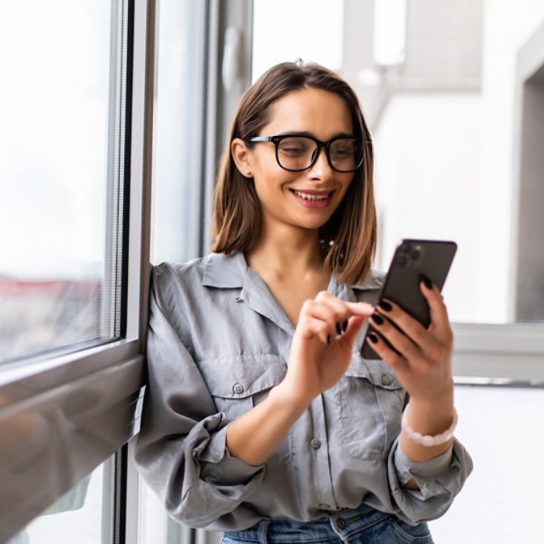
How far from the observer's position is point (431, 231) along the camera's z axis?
2299 millimetres

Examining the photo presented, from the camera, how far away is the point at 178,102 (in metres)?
2.10

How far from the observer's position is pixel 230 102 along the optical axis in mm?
2318

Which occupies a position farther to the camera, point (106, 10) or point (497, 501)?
point (497, 501)

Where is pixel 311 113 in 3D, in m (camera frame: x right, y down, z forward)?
(0.07, -0.27, 1.38)

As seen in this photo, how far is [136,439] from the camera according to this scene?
1.34 meters

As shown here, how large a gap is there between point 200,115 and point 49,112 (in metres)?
1.30

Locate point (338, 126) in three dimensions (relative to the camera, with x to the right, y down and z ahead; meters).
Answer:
(0.12, -0.26, 1.39)

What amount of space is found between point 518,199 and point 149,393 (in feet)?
4.48

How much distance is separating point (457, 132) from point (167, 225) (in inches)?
35.5

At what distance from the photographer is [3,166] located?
884 millimetres

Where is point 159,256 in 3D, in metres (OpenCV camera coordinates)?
(-0.27, -0.04, 1.93)

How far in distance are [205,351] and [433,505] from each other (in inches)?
18.7

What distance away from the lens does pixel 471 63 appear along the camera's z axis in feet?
7.47

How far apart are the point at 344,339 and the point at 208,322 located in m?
0.33

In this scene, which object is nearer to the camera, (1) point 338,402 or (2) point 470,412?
(1) point 338,402

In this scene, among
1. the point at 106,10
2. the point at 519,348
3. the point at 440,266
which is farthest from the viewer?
the point at 519,348

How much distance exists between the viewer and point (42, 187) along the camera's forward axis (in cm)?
102

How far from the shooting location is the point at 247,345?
136 cm

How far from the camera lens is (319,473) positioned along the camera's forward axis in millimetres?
1314

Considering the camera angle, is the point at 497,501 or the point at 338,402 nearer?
the point at 338,402

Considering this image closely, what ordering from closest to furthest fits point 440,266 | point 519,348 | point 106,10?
point 440,266
point 106,10
point 519,348

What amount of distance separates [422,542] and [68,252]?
818 mm
